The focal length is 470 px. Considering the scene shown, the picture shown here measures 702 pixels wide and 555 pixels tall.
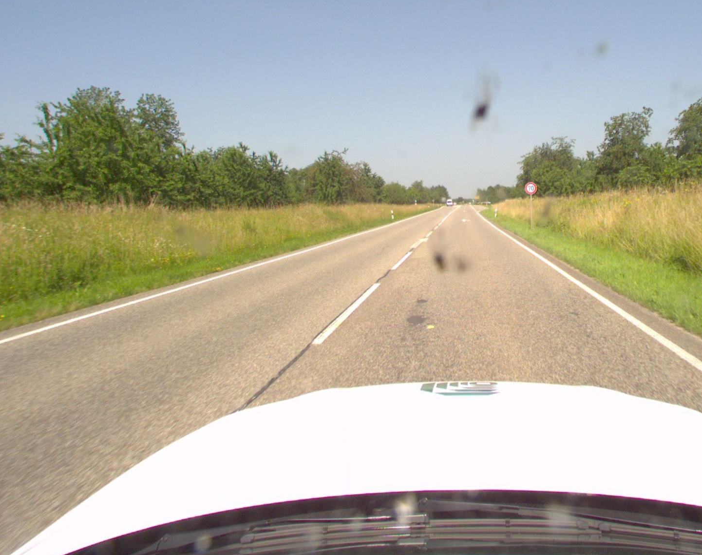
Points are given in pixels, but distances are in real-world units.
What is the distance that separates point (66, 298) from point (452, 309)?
6753mm

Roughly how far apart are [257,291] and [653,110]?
5055 cm

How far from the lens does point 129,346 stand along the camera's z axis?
20.3ft

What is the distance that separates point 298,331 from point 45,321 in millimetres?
4007

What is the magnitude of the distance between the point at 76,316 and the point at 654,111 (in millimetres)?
53300

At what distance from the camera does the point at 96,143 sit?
26476 mm

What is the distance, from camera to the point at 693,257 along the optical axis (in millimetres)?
7226

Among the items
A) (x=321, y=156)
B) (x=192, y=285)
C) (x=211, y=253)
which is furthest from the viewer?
(x=321, y=156)

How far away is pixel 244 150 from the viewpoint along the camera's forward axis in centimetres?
6081

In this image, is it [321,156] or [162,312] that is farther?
[321,156]

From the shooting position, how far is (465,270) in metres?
10.8

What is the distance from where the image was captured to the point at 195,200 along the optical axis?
40.7m

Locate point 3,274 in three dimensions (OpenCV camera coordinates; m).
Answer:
(-6.10, -0.19, 10.26)

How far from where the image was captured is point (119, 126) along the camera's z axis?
29.5 meters

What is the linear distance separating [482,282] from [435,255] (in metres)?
5.45

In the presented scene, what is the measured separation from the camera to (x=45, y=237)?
12.1 metres

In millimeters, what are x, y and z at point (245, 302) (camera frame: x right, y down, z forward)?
(-1611, 356, 8458)

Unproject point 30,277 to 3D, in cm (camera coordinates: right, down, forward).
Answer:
(-592, -14, 1071)

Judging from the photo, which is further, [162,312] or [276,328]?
[162,312]

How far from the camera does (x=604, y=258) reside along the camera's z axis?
422 inches

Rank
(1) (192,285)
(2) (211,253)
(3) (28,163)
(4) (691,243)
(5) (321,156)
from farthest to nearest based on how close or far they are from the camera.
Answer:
(5) (321,156) → (3) (28,163) → (2) (211,253) → (1) (192,285) → (4) (691,243)

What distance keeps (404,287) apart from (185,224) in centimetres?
1138

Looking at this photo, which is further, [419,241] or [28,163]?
[28,163]
